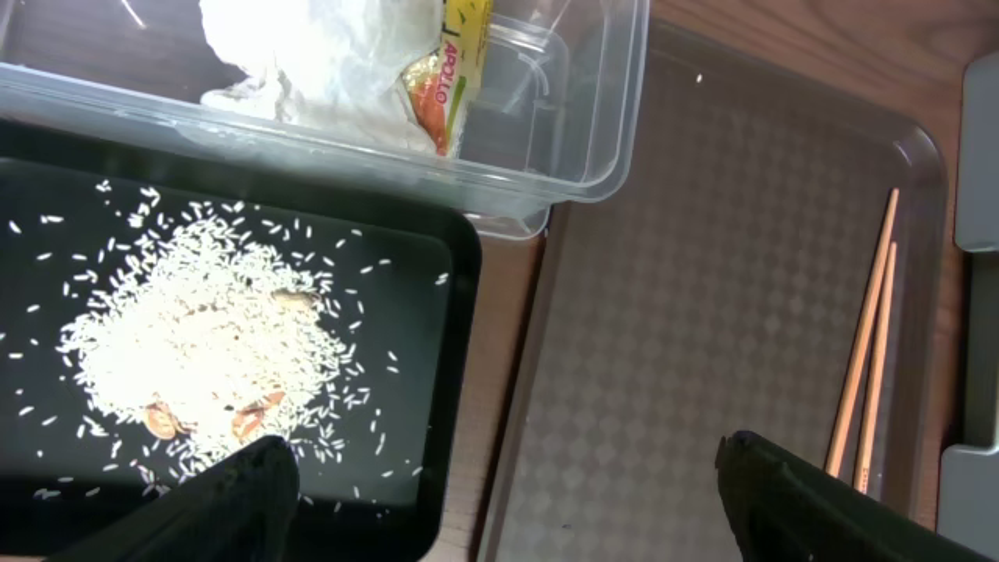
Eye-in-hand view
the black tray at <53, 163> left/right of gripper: left
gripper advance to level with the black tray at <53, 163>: 19.3 centimetres
